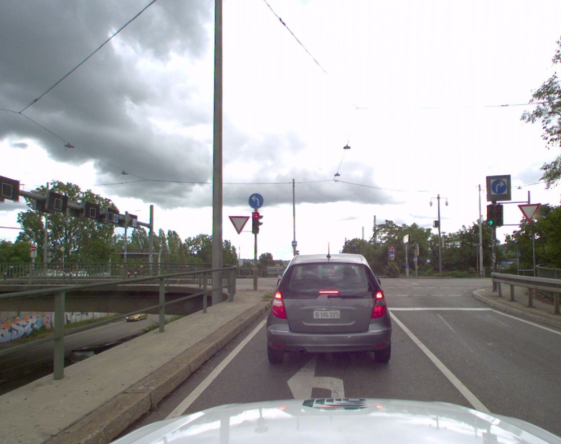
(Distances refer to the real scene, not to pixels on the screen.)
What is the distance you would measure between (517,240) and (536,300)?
43.8 meters

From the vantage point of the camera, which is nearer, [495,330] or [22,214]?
[495,330]

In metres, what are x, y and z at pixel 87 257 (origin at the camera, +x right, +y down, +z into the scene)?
(-38.65, 7.46, 84.21)

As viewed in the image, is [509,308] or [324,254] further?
[509,308]

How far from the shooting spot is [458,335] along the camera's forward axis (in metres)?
6.69

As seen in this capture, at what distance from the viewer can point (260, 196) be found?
626 inches

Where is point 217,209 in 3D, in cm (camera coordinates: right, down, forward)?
(-184, -33, 1219)

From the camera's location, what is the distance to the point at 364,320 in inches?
197

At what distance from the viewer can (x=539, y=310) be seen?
28.7 ft

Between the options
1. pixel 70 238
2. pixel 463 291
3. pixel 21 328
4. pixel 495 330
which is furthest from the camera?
pixel 70 238

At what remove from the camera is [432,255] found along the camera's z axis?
167 feet

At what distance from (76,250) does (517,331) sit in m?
88.3

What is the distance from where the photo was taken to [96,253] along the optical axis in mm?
83965

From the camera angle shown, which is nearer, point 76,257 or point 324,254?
point 324,254

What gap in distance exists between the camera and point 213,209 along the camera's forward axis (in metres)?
12.2

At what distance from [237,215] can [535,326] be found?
36.4 feet

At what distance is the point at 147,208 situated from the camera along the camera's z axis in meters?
43.9

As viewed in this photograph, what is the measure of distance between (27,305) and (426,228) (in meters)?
52.0

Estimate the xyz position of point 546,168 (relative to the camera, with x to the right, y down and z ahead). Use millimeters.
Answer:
(13417, -2690, 18022)

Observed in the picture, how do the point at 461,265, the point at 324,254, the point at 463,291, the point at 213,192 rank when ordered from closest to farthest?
1. the point at 324,254
2. the point at 213,192
3. the point at 463,291
4. the point at 461,265

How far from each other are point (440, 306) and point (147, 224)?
3767 centimetres

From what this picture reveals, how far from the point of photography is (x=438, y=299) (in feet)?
41.5

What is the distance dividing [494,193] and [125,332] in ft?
153
